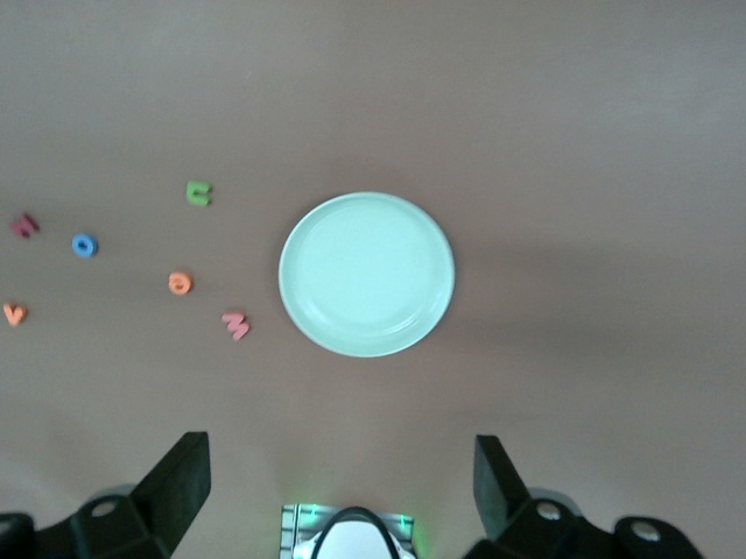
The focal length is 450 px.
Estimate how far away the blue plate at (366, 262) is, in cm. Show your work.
Actual size: about 20.0 cm
Edge pixels: (279, 274), (454, 274)
Apparent size = 454 - 279 = 175 px
Depth = focal length * actual size / apparent size = 450 * 20.0 / 175 = 51.4 cm
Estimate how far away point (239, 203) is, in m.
0.515
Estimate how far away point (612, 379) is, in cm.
58.1
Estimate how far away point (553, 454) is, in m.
0.623
